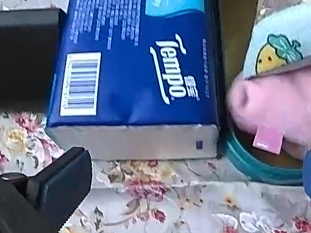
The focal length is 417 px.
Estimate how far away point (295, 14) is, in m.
0.225
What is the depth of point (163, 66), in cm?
23.0
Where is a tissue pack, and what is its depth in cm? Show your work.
Position in the image: (135, 40)
Edge pixels: (58, 47), (218, 45)
Size in pixels = sqrt((218 - 58)^2 + (47 - 45)^2) = 160 px
Physical size ≈ 9.5 cm
Depth = focal length * physical size / size in pixels = 417 * 9.5 / 160 = 24.8 cm
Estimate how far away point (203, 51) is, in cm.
23.9
